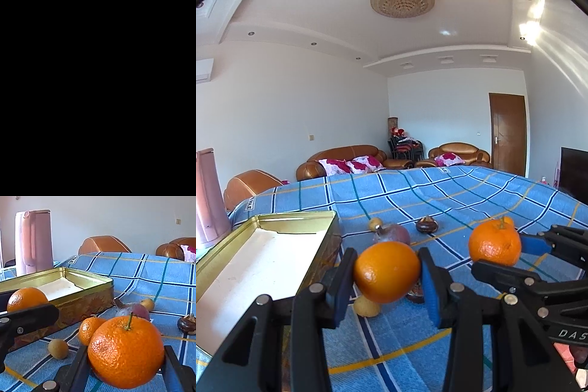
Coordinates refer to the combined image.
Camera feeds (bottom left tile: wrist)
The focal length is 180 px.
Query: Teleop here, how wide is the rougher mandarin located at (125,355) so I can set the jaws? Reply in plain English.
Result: To grasp the rougher mandarin located at (125,355), the gripper must open about 4.3 centimeters.
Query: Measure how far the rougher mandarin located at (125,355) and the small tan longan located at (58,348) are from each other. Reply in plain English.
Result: From the rougher mandarin located at (125,355) to the small tan longan located at (58,348) it is 14.1 centimeters.
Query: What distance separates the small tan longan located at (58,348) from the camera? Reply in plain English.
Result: The small tan longan located at (58,348) has a depth from the camera of 20.4 centimeters.
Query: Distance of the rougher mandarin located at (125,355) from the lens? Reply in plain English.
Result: The rougher mandarin located at (125,355) lies at roughly 9.1 centimeters from the camera.
